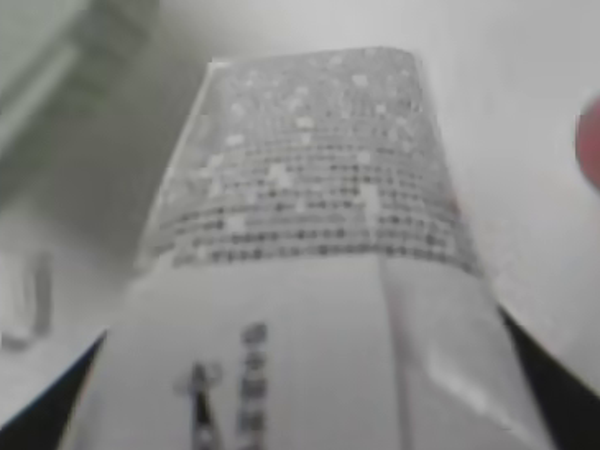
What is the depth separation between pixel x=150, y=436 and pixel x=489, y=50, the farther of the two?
27.8 centimeters.
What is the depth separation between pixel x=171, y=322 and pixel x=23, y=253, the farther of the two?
29.8 centimeters.
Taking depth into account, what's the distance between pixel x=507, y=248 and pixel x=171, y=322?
29.3 centimeters.
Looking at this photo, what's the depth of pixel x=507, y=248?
35.3 centimeters.
